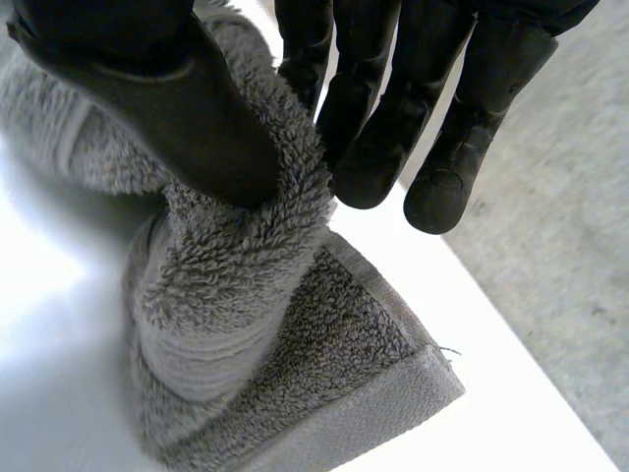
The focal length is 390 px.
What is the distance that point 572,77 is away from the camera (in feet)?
1.647

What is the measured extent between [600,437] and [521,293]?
20.8 centimetres

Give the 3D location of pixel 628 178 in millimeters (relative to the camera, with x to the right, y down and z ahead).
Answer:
(396, -68, 479)

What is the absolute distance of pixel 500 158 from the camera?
55.7 centimetres

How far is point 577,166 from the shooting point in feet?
1.663

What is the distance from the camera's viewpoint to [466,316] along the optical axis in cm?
48.5

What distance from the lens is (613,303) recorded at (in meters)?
0.497

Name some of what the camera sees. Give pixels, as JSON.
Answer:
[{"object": "towel", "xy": [246, 324]}]

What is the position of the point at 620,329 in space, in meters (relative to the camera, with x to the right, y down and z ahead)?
(0.399, 0.125, 0.495)

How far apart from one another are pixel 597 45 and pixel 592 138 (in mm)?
115

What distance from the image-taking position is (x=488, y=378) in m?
0.427

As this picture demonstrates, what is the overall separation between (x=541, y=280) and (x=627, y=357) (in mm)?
133

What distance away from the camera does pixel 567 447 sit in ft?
1.478

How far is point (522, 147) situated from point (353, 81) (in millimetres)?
497

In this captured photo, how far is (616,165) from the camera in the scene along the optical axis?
1.587 feet
